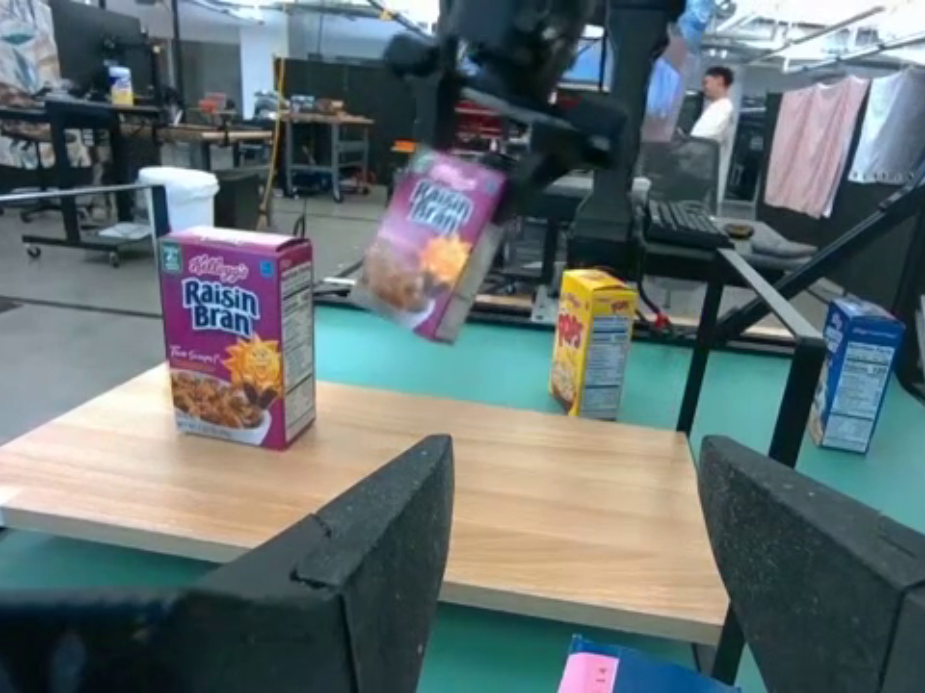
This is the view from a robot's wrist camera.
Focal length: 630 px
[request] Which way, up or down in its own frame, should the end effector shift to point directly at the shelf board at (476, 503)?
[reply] down
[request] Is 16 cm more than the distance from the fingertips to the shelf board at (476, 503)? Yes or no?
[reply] no
